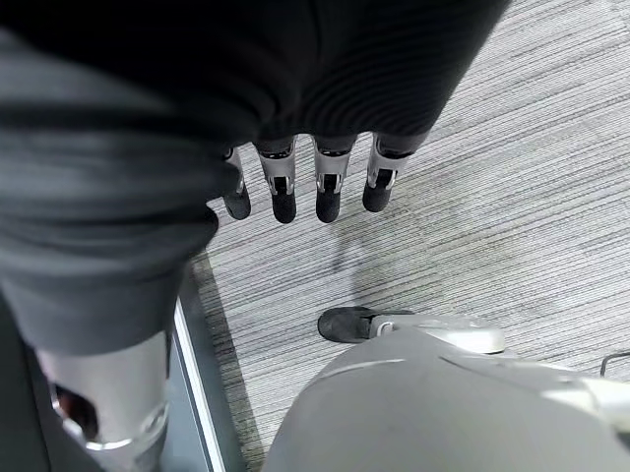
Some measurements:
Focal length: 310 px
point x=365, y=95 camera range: 3in
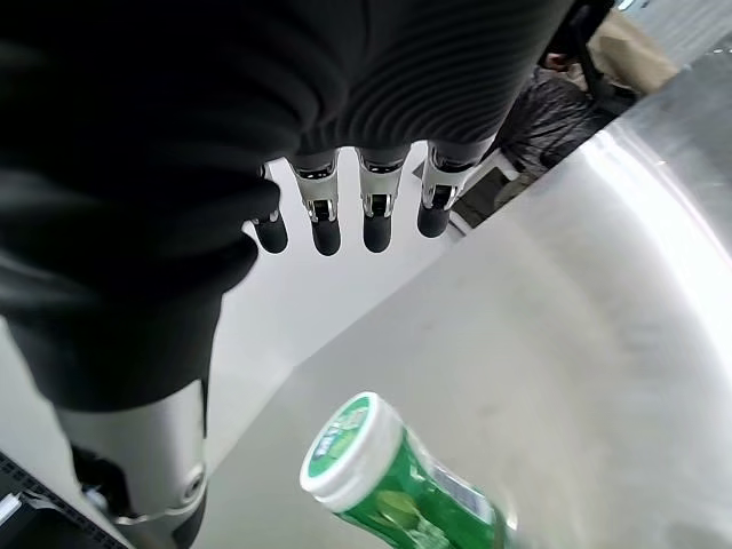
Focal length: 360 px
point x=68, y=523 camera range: 26in
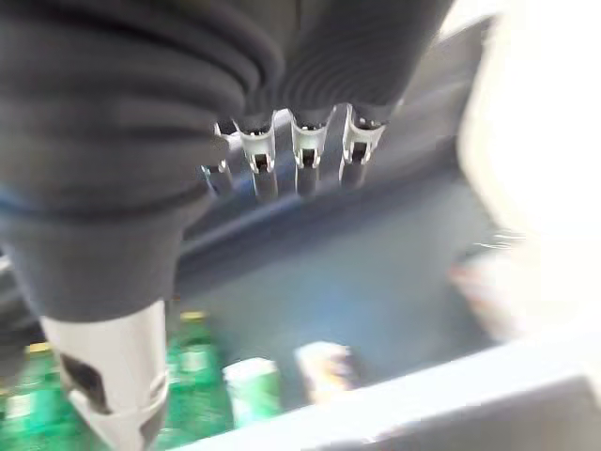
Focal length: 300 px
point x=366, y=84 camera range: 3in
